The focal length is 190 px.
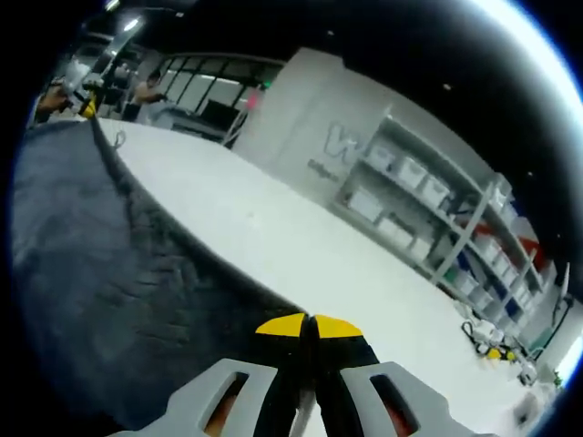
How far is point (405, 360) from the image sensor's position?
186mm

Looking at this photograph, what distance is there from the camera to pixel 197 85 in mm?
3263

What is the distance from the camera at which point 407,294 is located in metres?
0.44

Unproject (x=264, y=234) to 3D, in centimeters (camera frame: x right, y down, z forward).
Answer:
(-6.6, 1.2, 31.2)

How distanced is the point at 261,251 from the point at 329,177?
7.777ft

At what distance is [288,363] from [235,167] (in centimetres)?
66.8

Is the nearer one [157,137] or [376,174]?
[157,137]

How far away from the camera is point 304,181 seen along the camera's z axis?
2.58 meters

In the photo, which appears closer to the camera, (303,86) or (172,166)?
(172,166)

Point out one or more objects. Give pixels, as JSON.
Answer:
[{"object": "towel", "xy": [82, 264]}]

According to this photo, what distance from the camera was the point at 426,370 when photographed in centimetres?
17.9

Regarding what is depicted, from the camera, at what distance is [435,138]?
204.2cm

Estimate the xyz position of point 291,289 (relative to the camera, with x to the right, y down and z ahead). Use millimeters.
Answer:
(-16, 74, 221)

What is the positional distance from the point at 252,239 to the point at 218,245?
67mm

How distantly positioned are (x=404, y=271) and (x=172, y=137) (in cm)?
102.3

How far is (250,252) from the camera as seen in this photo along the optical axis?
0.24m

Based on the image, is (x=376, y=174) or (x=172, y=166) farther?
(x=376, y=174)

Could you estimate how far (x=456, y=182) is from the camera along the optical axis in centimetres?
181.9
